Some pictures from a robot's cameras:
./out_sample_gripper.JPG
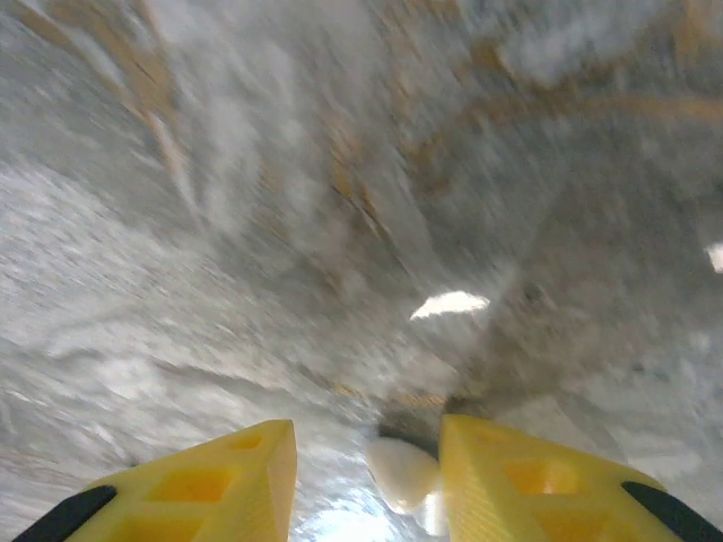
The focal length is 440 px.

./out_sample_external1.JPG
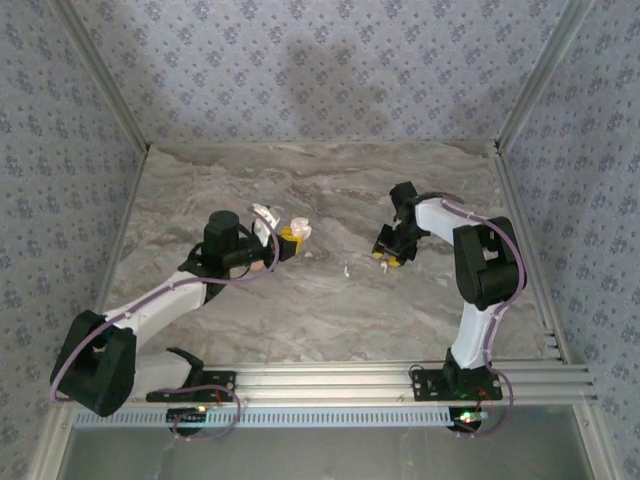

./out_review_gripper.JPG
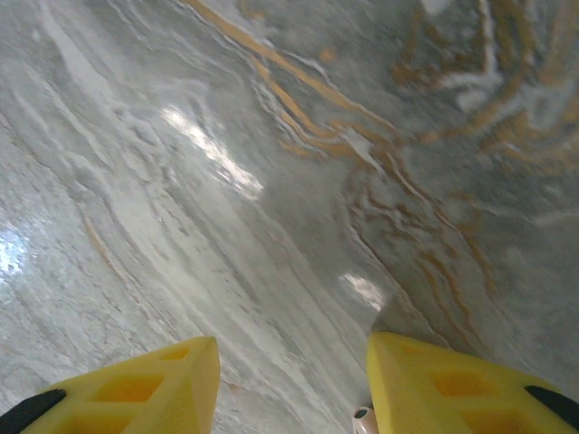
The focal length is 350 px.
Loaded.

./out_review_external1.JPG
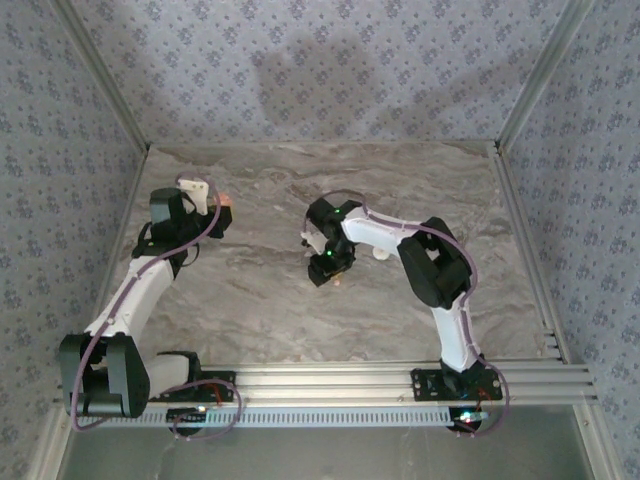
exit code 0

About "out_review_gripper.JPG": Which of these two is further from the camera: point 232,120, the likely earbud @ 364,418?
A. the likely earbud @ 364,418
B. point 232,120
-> A.
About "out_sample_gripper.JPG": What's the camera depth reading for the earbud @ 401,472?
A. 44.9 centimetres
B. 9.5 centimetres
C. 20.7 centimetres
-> B.
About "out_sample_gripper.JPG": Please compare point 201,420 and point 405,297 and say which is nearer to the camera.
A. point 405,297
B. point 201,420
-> A.
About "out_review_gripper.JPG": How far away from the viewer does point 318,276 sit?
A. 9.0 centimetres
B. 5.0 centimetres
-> A.
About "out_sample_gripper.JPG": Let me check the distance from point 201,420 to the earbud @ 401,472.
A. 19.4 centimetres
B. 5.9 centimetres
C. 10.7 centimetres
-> B.
